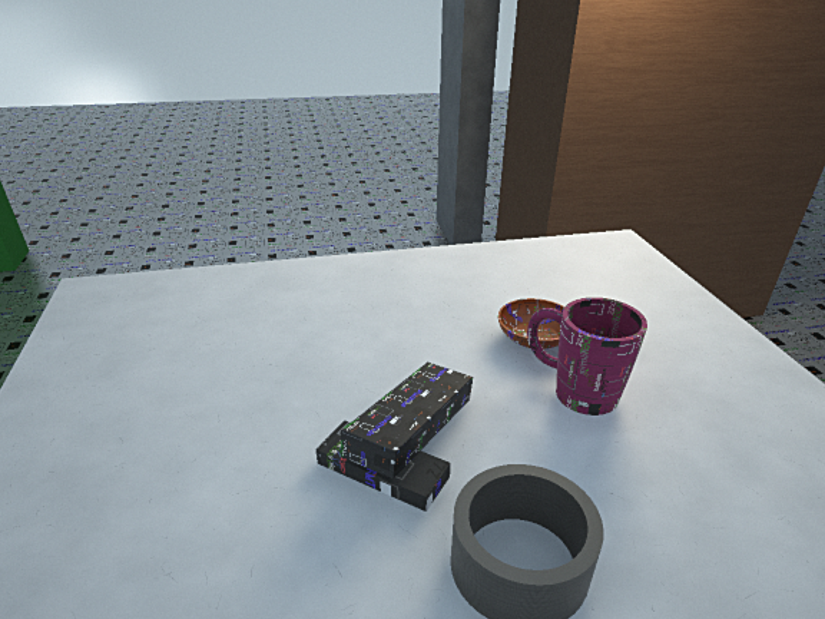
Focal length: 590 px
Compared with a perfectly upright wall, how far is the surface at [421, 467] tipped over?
90°

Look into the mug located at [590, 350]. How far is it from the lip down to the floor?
3 inches

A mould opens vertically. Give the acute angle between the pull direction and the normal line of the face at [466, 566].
90°

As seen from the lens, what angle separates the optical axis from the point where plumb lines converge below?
59°

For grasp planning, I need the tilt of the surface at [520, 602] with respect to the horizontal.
90°

